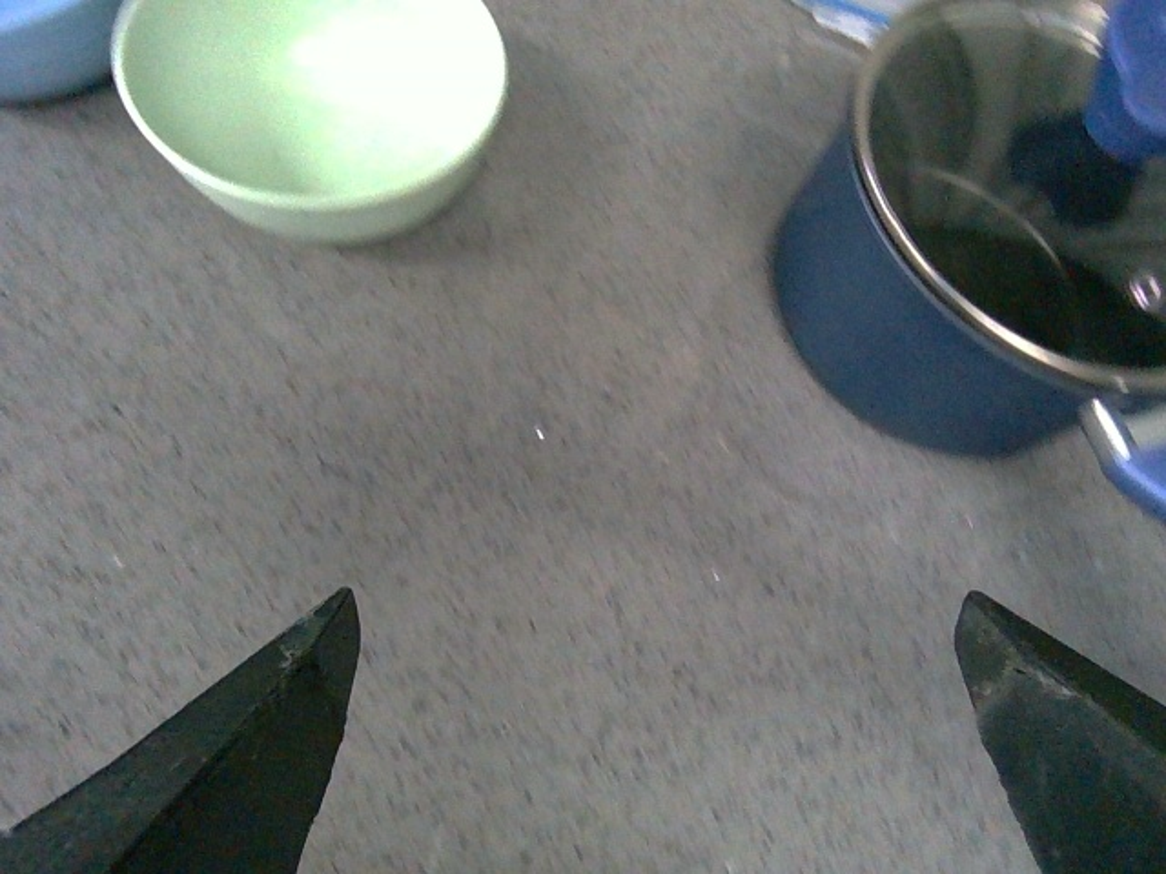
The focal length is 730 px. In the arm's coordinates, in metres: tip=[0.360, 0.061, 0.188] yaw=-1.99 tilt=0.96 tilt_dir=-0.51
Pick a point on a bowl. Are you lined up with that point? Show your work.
Bowl: pixel (330, 119)
Where the gripper would land, going straight down: (538, 709)
Offset right in the image ≈ -0.103 m
Offset up in the image ≈ 0.241 m
Image right, in the arm's axes = (cos(yaw), sin(yaw)) = (cos(-1.99), sin(-1.99)) = (-0.407, -0.913)
Image up, in the arm's axes = (-sin(yaw), cos(yaw)) = (0.913, -0.407)
Move = offset right × image right + offset up × image up = -0.103 × (-0.407, -0.913) + 0.241 × (0.913, -0.407) = (0.262, -0.004) m
Goal = tip + move = (0.360, 0.061) + (0.262, -0.004) = (0.622, 0.057) m
Length of the move = √(0.262² + (-0.004)²) = 0.262 m
Lined up (within 0.02 m)? 0.262 ≥ 0.02, so no
